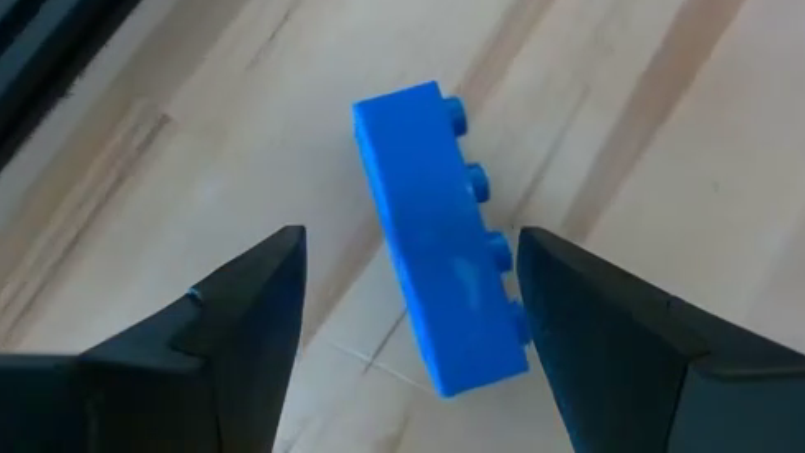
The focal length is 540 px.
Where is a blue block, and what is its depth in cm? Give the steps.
Position in the image: (438, 242)
Edge pixels: (401, 92), (489, 383)
Size in the image = sqrt((489 - 401)**2 + (383 - 92)**2) = 304 px
Real size ~ 6.3 cm
Depth = focal length * real size / size in the image = 540 * 6.3 / 304 = 11.2 cm
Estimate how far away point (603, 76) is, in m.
0.15
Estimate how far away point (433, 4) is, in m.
0.15
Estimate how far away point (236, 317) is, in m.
0.07
